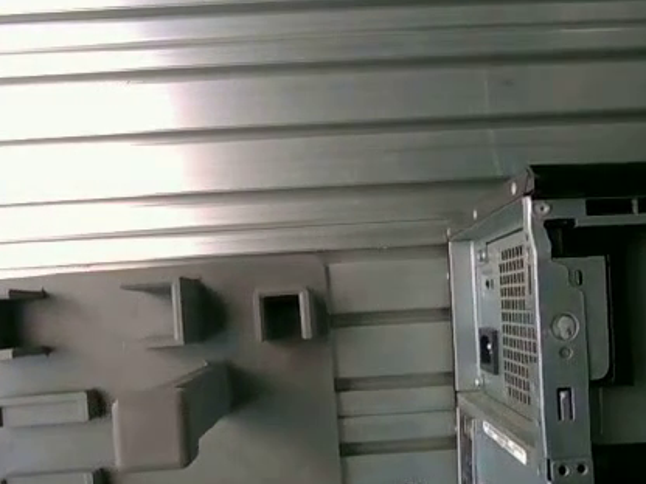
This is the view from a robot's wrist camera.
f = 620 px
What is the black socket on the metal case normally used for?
It is normally used for plugging in a power cord to supply electricity to the equipment.
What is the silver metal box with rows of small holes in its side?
It looks like an open computer case.
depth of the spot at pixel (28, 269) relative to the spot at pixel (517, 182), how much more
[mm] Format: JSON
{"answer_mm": 165}
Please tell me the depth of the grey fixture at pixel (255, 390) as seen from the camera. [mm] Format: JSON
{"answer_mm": 369}
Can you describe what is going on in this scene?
An open metal case with a perforated panel sits on the right, on a ridged metallic surface. To the left is a flat grey plate with several raised grey blocks and holders on it. Bright light is glaring off the ridged metal in the upper left.
